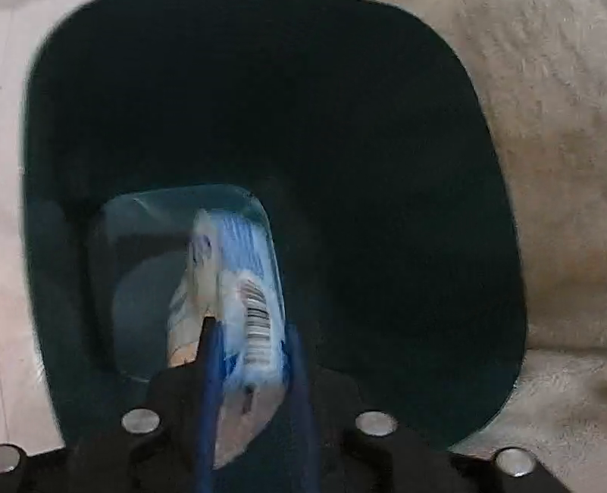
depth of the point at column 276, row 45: 229 millimeters.
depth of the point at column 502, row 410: 205 millimeters.
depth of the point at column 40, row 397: 362 millimeters.
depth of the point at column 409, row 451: 73 millimeters.
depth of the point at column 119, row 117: 253 millimeters.
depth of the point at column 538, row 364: 205 millimeters.
